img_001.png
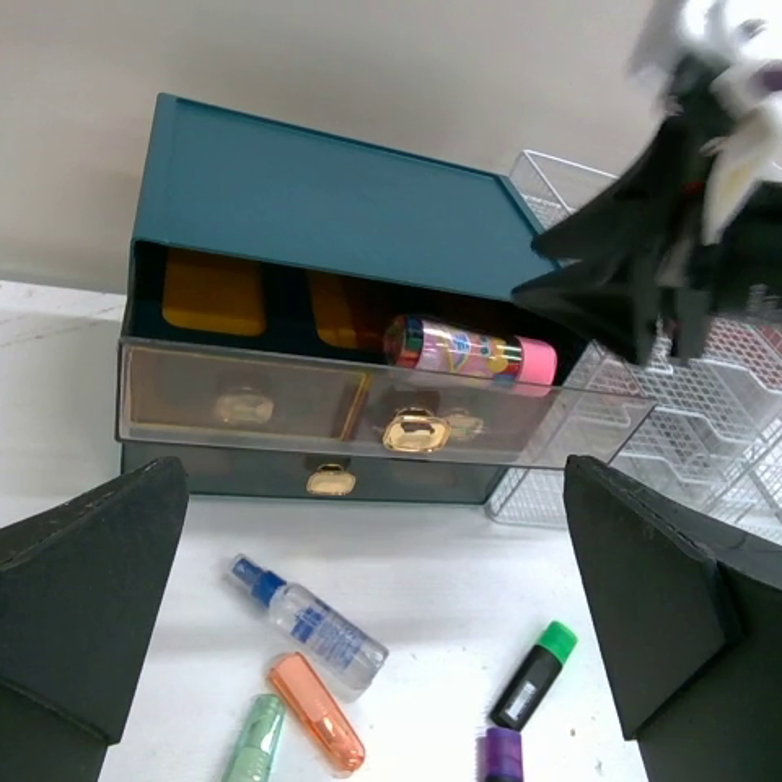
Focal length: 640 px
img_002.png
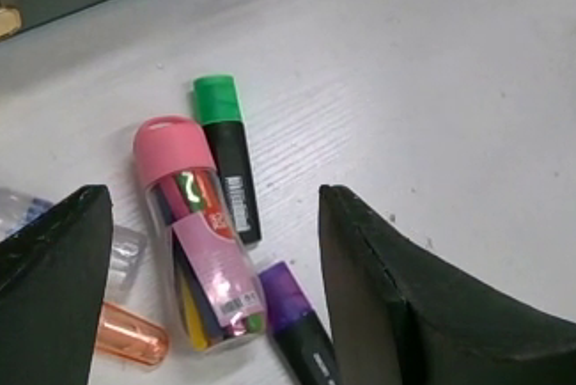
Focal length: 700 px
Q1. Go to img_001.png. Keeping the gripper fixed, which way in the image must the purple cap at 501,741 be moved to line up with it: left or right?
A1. left

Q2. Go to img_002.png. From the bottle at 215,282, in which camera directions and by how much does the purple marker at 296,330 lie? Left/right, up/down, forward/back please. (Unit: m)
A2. right 0.043 m / down 0.031 m / forward 0.024 m

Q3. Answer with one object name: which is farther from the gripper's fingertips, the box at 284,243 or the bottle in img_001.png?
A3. the bottle

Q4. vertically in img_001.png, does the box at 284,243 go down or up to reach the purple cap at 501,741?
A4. down

